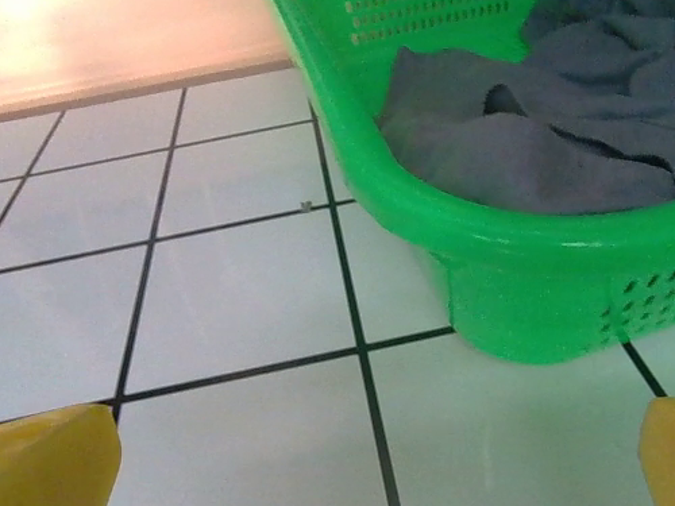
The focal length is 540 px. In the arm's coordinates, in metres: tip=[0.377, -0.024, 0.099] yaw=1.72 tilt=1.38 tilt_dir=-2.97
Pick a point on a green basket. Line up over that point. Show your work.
Green basket: pixel (554, 265)
Spot straight below the gripper: below the image
Offset right in the image ≈ 0.040 m
Offset up in the image ≈ 0.037 m
Image right, in the arm's axes = (cos(yaw), sin(yaw)) = (cos(1.72), sin(1.72)) = (-0.149, 0.989)
Image up, in the arm's axes = (-sin(yaw), cos(yaw)) = (-0.989, -0.149)
Move = offset right · image right + offset up · image up = 0.040 · (-0.149, 0.989) + 0.037 · (-0.989, -0.149) = (-0.043, 0.034) m
New position = tip + move = (0.377, -0.024) + (-0.043, 0.034) = (0.334, 0.010) m
Length of the move = √((-0.043)² + 0.034²) = 0.055 m
Already lined up (within 0.02 m)? 0.055 ≥ 0.02, so no
